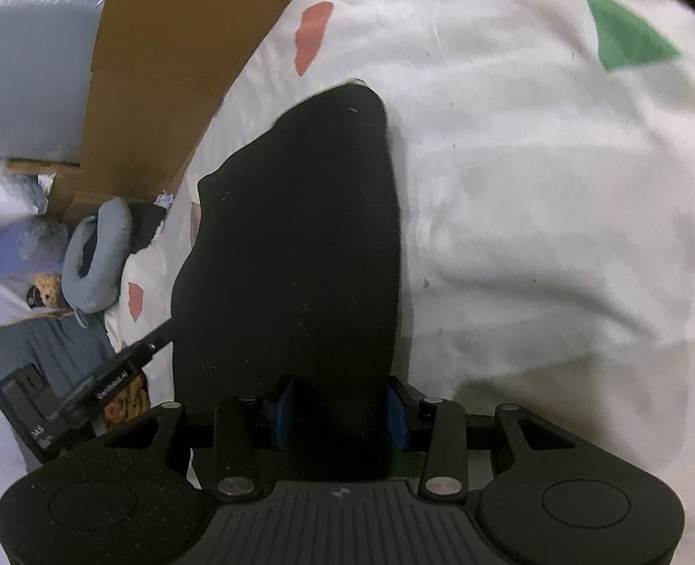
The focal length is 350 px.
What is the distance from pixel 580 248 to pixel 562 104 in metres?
0.052

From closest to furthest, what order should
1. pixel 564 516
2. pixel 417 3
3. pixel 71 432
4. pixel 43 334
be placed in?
pixel 564 516
pixel 417 3
pixel 71 432
pixel 43 334

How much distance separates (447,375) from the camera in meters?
0.132

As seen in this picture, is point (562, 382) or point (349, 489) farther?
point (562, 382)

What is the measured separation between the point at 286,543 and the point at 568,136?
0.133m

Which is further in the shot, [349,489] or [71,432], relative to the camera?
[71,432]

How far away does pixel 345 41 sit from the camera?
20.3cm

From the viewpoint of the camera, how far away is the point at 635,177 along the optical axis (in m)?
0.077

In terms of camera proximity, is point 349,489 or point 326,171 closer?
point 349,489

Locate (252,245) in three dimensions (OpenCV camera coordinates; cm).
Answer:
(-5.5, -2.2, 20.1)

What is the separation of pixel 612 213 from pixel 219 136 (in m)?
0.416

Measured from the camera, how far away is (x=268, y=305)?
0.603 feet

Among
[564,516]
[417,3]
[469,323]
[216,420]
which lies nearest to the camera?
[564,516]

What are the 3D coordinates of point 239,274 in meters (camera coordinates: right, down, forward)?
(-0.065, -0.005, 0.207)

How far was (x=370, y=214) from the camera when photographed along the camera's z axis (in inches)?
5.71

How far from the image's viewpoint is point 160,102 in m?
0.452

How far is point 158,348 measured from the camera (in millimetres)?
259

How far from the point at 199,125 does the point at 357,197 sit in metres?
0.517

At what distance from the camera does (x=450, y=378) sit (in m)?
0.131

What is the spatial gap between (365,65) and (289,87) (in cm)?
9.9

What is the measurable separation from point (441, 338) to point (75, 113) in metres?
0.709

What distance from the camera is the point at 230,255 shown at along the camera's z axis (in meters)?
0.218

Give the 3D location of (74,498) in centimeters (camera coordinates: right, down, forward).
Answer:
(-4.8, 3.7, 3.9)
